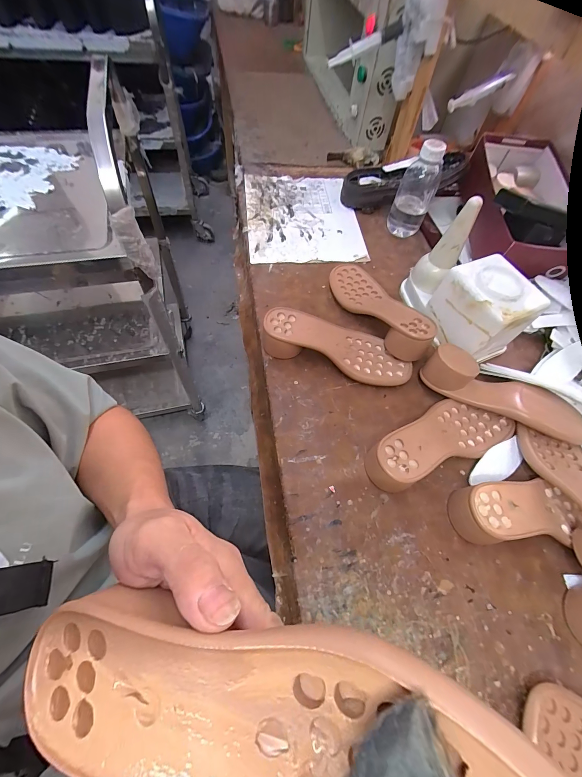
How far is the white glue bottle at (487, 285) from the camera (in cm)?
46.6
